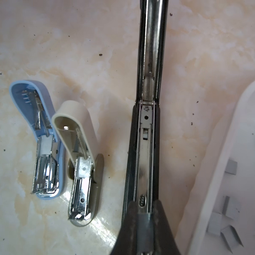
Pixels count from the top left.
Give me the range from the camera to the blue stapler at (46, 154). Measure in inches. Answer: 6 in
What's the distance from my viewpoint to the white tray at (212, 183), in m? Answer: 0.09 m
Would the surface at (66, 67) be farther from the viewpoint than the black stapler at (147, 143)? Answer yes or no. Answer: yes
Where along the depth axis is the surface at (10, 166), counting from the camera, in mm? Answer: 173 mm
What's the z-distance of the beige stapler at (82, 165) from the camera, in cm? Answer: 14 cm
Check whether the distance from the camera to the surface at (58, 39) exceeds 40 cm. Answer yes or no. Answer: no
